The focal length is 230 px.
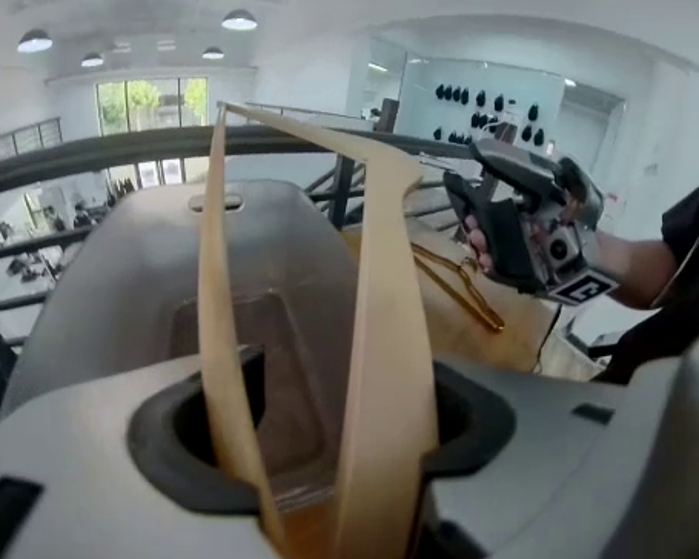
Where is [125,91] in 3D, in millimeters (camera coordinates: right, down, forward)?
(-5756, -4597, 2950)

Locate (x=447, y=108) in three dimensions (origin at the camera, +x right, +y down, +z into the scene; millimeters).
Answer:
(1808, -2856, 3173)

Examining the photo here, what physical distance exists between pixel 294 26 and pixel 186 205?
5.36 metres

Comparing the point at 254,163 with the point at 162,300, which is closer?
the point at 162,300

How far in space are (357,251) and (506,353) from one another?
0.44 m

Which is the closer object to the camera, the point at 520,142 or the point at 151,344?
the point at 151,344

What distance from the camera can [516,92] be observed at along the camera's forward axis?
7.636 feet

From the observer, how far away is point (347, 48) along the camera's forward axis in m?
2.33

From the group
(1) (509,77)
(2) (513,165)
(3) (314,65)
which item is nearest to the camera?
(2) (513,165)

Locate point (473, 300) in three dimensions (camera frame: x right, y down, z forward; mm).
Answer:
(320, 61, 576)

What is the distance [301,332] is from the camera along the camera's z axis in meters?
0.41

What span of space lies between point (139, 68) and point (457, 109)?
23.375ft

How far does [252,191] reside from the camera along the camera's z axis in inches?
12.64

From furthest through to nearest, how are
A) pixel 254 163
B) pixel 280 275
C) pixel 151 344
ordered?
pixel 254 163, pixel 280 275, pixel 151 344

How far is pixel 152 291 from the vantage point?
0.30 metres

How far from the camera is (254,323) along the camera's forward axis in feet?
1.34

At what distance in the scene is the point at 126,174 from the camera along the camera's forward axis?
4.39m

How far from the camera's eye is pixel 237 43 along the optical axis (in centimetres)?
338.4

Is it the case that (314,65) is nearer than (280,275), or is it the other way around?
(280,275)

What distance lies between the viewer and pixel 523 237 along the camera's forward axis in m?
0.20

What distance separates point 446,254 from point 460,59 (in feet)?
14.07

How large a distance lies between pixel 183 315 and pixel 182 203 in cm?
20.9

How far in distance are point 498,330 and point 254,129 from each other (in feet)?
2.55
